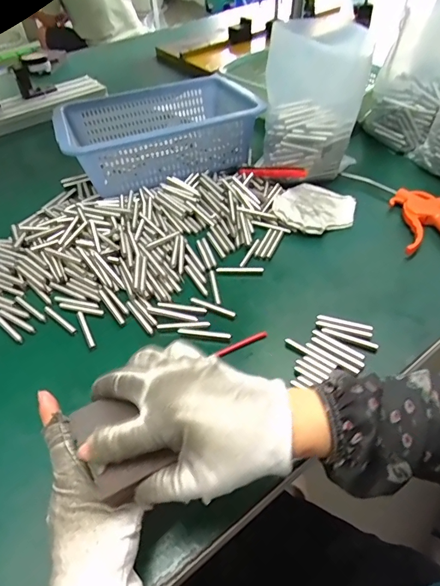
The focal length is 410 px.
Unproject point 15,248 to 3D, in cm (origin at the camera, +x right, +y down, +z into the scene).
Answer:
(-27.9, -6.1, 55.8)

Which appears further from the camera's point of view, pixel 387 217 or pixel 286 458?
pixel 387 217

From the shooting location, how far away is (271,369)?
1.390 feet

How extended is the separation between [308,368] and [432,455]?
0.15 metres

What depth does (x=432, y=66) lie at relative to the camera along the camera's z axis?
27.40 inches

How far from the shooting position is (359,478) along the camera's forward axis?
264 mm

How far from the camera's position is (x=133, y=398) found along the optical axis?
0.28m

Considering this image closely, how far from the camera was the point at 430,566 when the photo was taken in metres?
0.46

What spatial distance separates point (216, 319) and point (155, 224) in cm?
18.9

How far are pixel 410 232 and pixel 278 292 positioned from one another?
21.7 cm

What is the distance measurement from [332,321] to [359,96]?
32.5 cm

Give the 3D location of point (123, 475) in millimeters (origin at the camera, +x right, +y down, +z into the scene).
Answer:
(-63, 120, 268)

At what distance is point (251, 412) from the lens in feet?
0.86

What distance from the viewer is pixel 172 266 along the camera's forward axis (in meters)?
0.53

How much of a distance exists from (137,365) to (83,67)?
2373mm

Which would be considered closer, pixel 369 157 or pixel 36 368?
pixel 36 368

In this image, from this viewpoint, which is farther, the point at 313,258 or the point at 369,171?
the point at 369,171

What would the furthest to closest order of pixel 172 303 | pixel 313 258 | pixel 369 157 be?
pixel 369 157, pixel 313 258, pixel 172 303

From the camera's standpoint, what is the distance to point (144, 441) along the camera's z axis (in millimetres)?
259

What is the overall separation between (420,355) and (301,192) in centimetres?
30.9

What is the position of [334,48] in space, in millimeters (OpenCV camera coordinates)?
(143, -305, 511)

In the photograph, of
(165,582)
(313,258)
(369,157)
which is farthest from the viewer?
(369,157)

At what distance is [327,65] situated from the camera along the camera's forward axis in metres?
0.55
